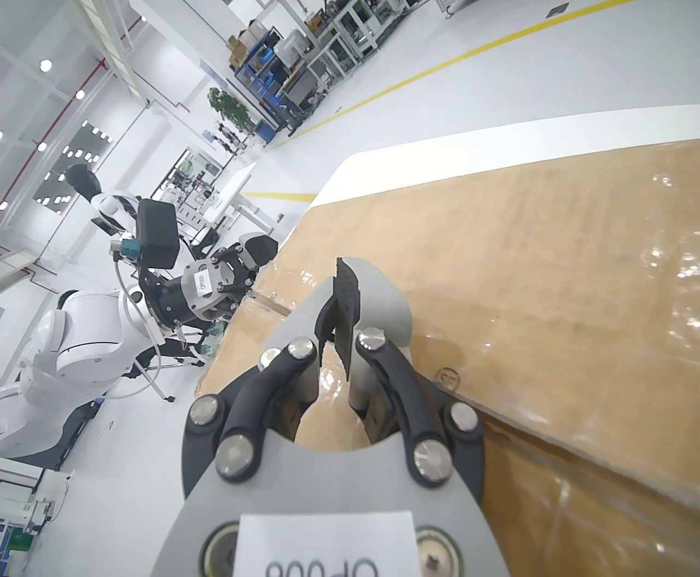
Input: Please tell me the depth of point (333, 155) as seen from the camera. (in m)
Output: 2.67 meters.
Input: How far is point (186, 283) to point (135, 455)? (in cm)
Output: Close to 290 centimeters.
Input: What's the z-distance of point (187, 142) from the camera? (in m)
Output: About 6.09 meters from the camera.
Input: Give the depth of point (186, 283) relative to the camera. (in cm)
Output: I'd say 31 centimeters.
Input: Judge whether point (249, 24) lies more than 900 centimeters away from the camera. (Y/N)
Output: N
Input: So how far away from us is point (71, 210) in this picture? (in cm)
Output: Its depth is about 497 centimeters.
